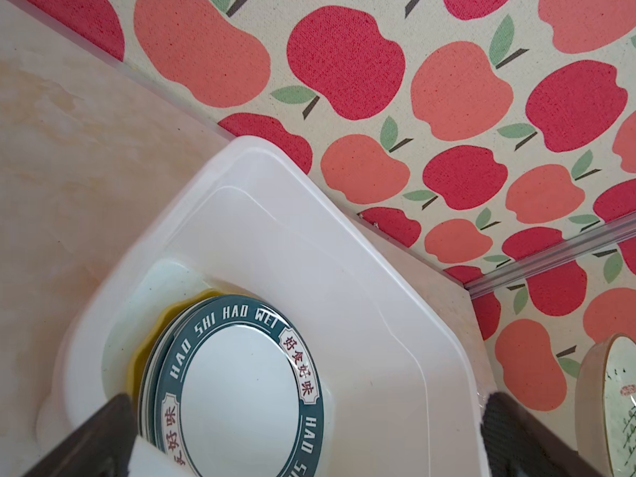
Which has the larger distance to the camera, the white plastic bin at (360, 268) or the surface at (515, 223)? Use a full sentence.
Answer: Looking at the white plastic bin at (360, 268) and the surface at (515, 223), the one further back is the surface at (515, 223).
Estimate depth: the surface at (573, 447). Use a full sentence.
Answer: Seen from the camera, the surface at (573, 447) lies at a depth of 0.759 m.
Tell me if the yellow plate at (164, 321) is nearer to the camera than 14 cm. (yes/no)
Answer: no
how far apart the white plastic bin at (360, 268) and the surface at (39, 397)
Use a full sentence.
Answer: A string stretched from the white plastic bin at (360, 268) to the surface at (39, 397) would measure 0.273 m.
